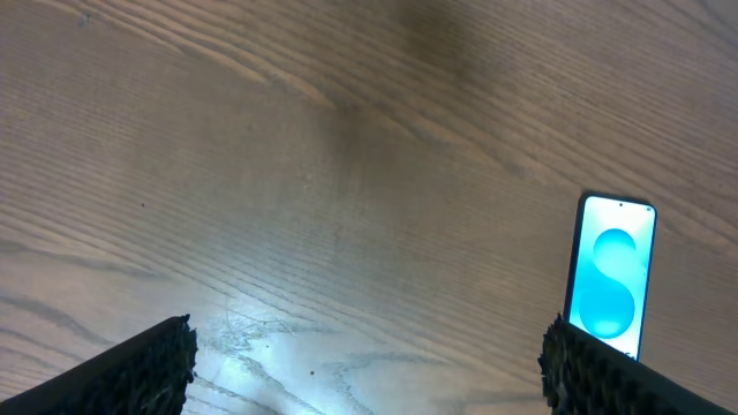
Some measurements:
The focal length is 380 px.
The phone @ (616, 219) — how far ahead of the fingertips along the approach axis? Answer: 23.5 cm or so.
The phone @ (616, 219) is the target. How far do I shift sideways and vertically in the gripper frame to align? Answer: You'd move 22.7 cm to the right and 8.9 cm down.
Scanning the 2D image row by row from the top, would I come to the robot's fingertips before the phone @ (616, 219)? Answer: No.
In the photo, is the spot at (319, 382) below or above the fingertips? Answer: The spot at (319, 382) appears below the fingertips in the photo.
